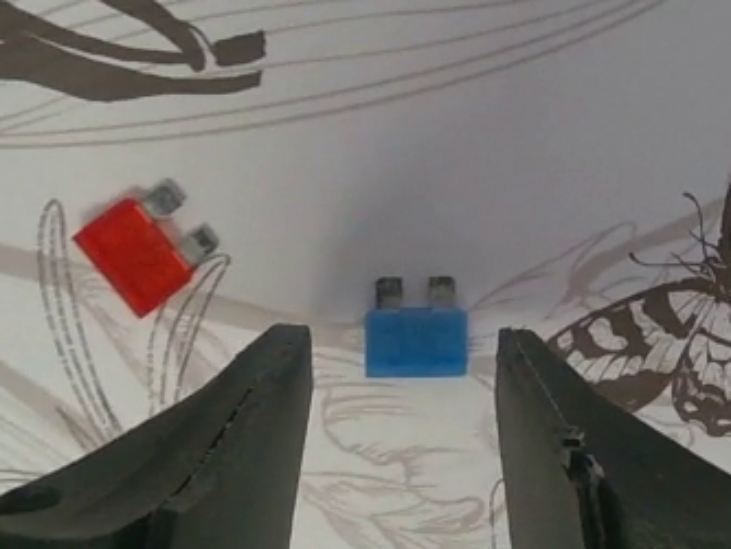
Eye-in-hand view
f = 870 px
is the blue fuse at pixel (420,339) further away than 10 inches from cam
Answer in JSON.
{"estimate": false}
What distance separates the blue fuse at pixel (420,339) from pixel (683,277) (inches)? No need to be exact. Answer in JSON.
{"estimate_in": 2}
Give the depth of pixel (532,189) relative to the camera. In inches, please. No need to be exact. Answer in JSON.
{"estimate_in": 6}
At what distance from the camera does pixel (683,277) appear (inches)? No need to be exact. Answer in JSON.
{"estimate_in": 6}
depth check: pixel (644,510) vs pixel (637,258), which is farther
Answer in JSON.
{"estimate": "pixel (637,258)"}
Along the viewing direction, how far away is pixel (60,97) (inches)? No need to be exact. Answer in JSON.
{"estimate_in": 6}
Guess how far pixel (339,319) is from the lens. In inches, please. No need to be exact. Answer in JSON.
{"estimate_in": 6}
